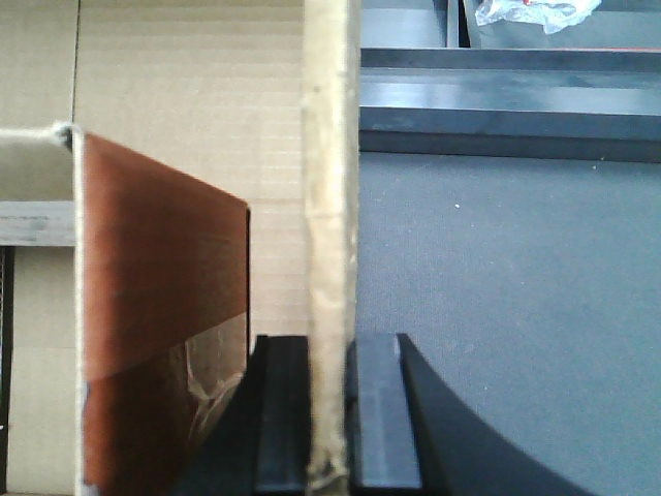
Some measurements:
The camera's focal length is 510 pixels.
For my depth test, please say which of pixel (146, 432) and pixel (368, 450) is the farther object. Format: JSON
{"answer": "pixel (146, 432)"}
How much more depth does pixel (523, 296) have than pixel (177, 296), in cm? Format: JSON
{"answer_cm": 41.7}
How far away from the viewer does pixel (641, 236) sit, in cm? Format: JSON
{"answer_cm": 58.5}
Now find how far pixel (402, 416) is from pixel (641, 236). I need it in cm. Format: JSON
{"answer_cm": 60.8}
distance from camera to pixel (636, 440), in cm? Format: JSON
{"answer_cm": 47.6}
